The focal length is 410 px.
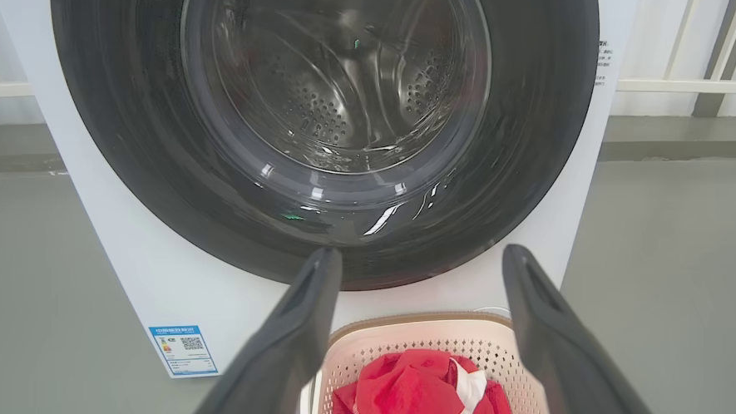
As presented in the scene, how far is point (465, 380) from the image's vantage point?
509mm

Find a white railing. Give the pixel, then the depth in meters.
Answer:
(720,85), 1.249 meters

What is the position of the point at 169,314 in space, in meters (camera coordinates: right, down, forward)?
(-0.258, 0.142, 0.570)

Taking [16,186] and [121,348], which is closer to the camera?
[121,348]

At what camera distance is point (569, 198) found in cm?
47.1

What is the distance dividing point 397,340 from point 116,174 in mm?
387

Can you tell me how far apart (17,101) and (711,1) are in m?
2.198

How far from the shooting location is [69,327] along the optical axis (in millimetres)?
788

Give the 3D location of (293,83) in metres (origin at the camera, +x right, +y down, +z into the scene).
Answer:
(-0.080, -0.135, 0.453)

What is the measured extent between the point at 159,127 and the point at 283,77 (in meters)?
0.131

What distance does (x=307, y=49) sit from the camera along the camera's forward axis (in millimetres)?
432

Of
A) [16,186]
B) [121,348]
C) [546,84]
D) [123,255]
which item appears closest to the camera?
[546,84]

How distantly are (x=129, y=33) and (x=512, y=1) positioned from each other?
1.089 ft

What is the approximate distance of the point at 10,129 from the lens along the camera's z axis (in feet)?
4.471

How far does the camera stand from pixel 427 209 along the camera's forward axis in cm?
45.6

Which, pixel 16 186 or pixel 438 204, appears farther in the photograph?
pixel 16 186

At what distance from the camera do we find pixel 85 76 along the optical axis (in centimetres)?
37.1

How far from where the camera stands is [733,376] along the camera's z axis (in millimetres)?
564
